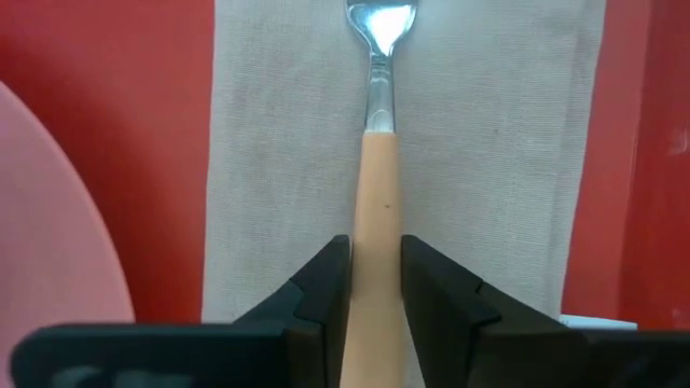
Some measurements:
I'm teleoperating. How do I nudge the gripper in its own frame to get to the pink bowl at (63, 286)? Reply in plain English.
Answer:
10.9 centimeters to the left, 1.8 centimeters down and 0.5 centimeters forward in the hand's frame.
